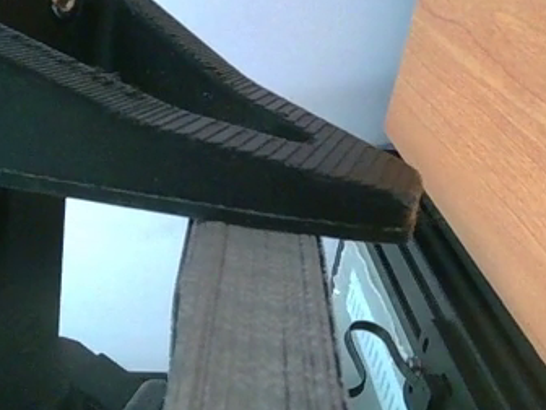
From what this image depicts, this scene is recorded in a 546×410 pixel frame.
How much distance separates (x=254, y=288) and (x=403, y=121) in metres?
0.408

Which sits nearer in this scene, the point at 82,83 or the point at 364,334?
the point at 82,83

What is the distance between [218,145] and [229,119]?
0.023 meters

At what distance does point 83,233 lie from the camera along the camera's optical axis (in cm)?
57.9

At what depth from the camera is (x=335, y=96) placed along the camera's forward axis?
534 mm

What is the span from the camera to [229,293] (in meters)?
0.068

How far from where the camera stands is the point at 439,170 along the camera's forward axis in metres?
0.400

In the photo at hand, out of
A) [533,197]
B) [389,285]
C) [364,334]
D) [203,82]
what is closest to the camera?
[203,82]

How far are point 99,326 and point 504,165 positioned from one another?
0.451 metres

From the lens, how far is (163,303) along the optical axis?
0.633 metres

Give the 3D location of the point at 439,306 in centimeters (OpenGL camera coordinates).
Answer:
(10.2, -6.2, -39.8)

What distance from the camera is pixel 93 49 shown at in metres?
0.107

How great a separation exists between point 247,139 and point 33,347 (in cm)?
8.8

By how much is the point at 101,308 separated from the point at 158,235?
107mm

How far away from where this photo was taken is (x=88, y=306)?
626mm

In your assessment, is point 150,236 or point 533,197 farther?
point 150,236

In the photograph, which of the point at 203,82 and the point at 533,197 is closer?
the point at 203,82

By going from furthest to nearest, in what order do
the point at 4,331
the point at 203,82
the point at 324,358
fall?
the point at 4,331
the point at 203,82
the point at 324,358

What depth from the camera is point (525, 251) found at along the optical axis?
1.008 feet

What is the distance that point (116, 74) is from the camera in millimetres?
107

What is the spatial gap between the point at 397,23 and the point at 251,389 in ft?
1.590

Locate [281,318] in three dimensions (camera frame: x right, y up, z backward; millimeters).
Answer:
(1, -12, -66)

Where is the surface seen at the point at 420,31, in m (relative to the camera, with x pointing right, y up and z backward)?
(0.101, 0.119, -0.442)
